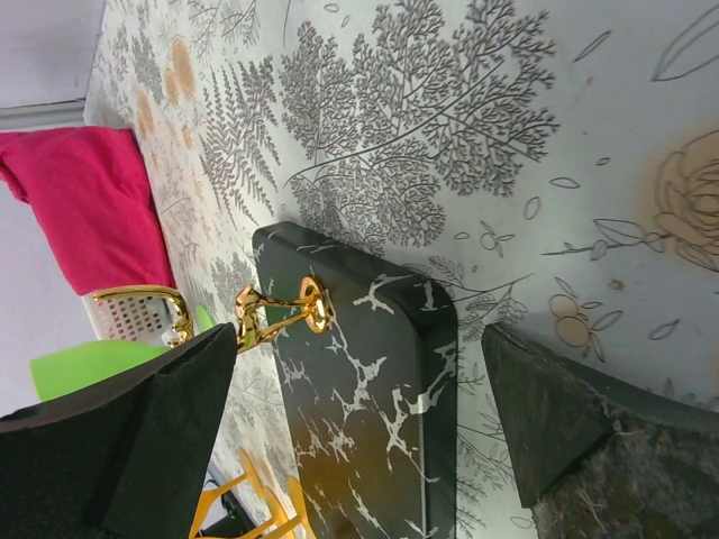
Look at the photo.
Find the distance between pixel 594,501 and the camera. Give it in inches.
3.1 in.
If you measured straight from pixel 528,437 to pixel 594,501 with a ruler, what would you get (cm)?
3.2 cm.
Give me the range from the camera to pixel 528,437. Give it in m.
0.110 m.
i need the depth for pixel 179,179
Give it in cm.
41.2 cm.
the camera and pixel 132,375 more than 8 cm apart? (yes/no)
Yes.
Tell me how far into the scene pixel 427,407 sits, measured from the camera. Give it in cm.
16.8 cm.
